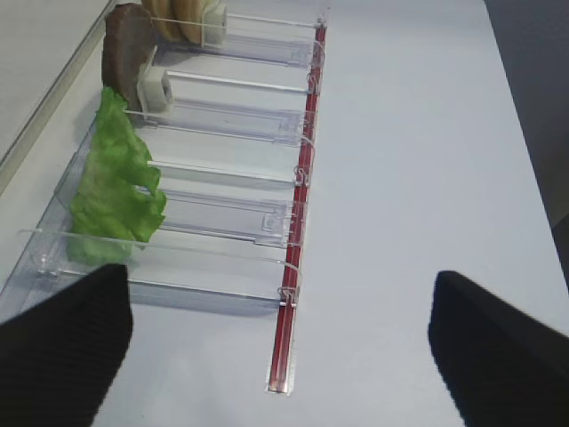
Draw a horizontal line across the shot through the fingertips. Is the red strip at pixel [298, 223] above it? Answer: Yes.
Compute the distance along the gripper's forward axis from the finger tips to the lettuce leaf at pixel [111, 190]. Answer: 6.1 in more.
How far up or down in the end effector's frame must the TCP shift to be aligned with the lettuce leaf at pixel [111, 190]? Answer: Move 1.1 in down.
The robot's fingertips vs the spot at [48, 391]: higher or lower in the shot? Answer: In the shot, the robot's fingertips appear higher than the spot at [48, 391].
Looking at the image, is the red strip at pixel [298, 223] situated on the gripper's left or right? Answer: The answer is right.
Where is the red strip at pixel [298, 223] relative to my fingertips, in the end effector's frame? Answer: It's 0.4 in right, 2.9 in down and 8.0 in forward.
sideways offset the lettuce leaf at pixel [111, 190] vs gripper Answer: 4.3 in left, more or less.
